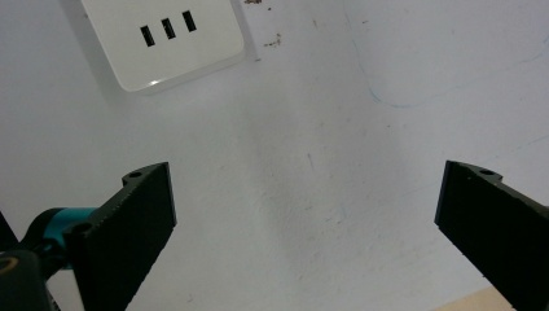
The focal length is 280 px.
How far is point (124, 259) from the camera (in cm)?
7.1
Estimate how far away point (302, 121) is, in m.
0.224
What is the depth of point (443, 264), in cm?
25.9
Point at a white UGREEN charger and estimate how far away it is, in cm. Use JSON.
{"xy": [170, 40], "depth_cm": 17.9}
